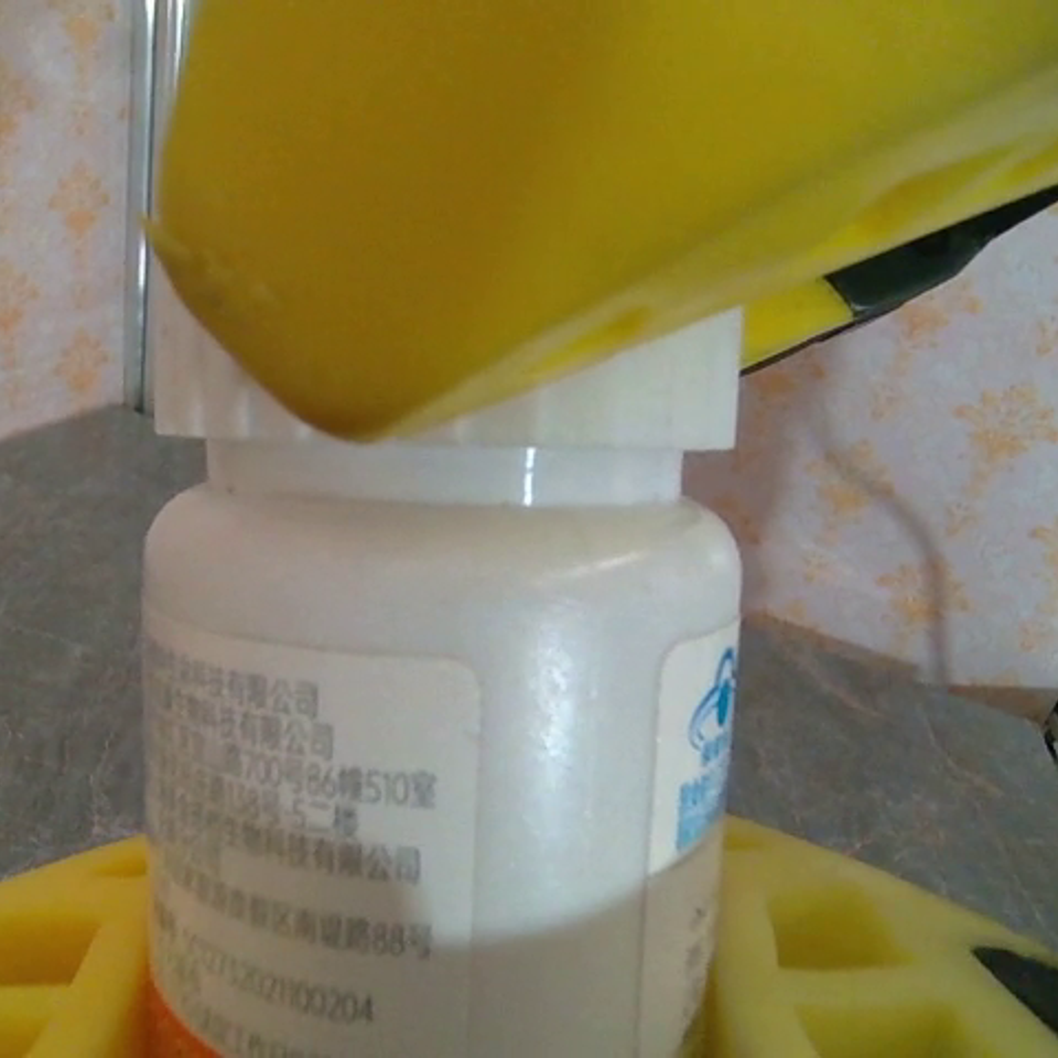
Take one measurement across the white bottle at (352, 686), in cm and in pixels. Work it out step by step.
Real span ≈ 4.0 cm
Opposite edges: (146, 686), (732, 686)
Span in pixels = 732 − 146 = 586 px
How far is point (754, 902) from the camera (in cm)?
6.6
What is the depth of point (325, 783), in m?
0.052
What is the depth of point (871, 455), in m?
0.568
